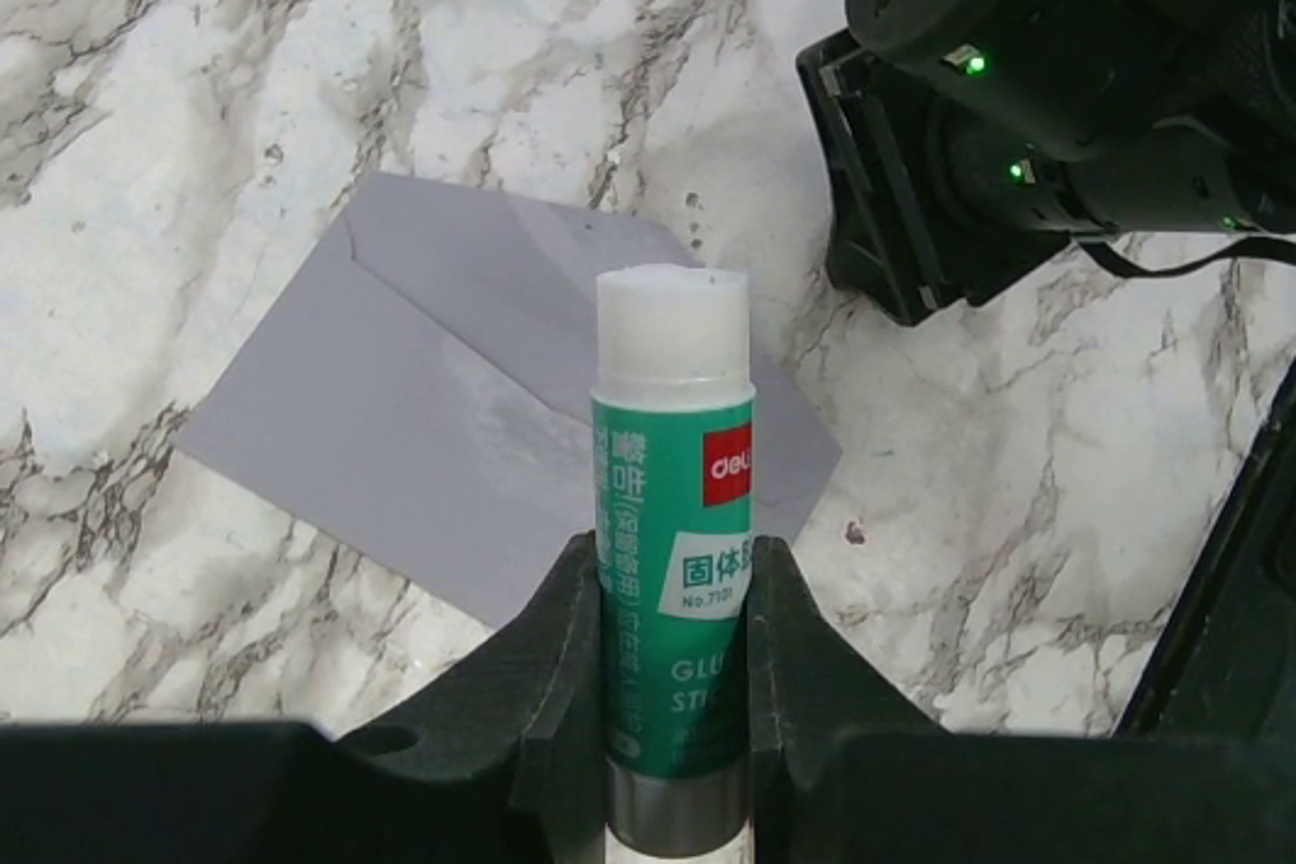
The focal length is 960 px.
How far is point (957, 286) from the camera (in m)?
0.319
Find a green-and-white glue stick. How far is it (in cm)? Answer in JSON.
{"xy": [677, 396], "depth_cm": 10.6}
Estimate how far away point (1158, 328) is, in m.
0.443
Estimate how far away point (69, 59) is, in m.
0.365
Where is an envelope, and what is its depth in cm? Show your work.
Location: (406, 403)
Edge pixels: (349, 543), (542, 204)
Size in pixels = sqrt((542 - 349)^2 + (543 - 204)^2) = 390 px
Real size ≈ 15.2 cm
Depth = focal length * real size / size in pixels = 960 * 15.2 / 390 = 37.4 cm
